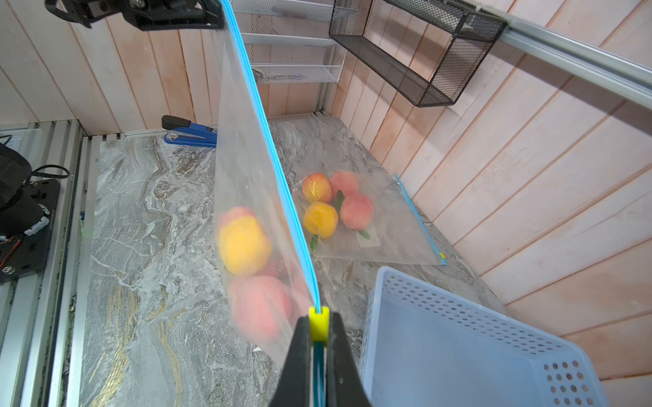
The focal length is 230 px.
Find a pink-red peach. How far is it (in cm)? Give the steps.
Position in the image: (356, 211)
Endpoints: (351, 228), (362, 193)
Size in pixels = sqrt((362 - 351)^2 + (228 - 193)^2) = 37 px
Physical size: about 7.8 cm
Distance = focal length * physical size / size in pixels = 230 * 7.8 / 37 = 48.5 cm
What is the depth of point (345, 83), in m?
0.769
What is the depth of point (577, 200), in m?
0.370
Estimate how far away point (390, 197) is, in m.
0.623
